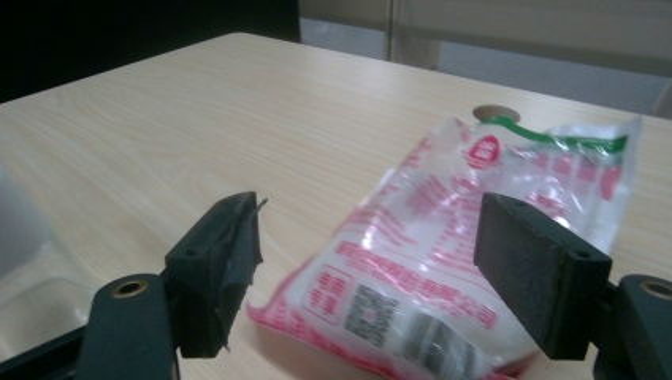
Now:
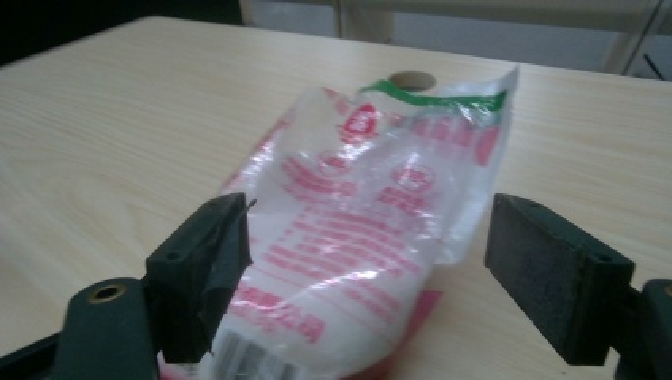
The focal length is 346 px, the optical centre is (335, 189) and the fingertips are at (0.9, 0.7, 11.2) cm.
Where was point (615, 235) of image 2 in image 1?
out of view
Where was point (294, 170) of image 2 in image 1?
[435, 187]
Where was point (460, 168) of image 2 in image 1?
[587, 200]
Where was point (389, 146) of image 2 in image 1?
[514, 174]
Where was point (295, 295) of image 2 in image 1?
[470, 289]
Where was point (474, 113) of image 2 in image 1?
[593, 152]
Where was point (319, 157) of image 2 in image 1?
[453, 178]
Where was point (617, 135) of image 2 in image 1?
out of view
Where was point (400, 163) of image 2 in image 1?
[528, 187]
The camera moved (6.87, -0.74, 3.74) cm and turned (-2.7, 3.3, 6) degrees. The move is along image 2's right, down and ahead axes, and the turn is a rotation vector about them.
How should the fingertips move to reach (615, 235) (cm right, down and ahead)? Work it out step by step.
Match in image 1: out of view, so can't triangulate
Depth by eye ≈ 19.2 cm
Right of the camera ≈ 15.7 cm
Down from the camera ≈ 2.6 cm
From the fingertips = (right, down, depth) - fingertips = (15.7, 2.6, 19.2) - (0.9, 0.7, 11.2) = (14.8, 1.9, 8.0) cm
Between the fingers? no
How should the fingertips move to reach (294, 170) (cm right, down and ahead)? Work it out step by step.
Match in image 1: (435, 187)
Lens distortion: small
Corrected for the turn = (435, 187) rotated by (2.7, -3.3, -6) degrees = (412, 162)
Parallax in x = 412 - 294 = 118 px
Pixels from centre = 412 - 335 = 77 px
Depth = (focal length × move right - pixels from centre × move ahead) / parallax = (346 × 6.87 - 77 × 3.74) / 118 = (2377.02 - 287.98) / 118 = 2089.04 / 118 = 17.7 cm
Right of the camera = (x - centre x) × depth / focal length = (294 - 335) × 17.7 / 346 = -2.1 cm
Down from the camera = (y - centre y) × depth / focal length = (170 - 189) × 17.7 / 346 = -1.0 cm
From the fingertips = (right, down, depth) - fingertips = (-2.1, -1.0, 17.7) - (0.9, 0.7, 11.2) = (-3.0, -1.7, 6.5) cm
Between the fingers? no
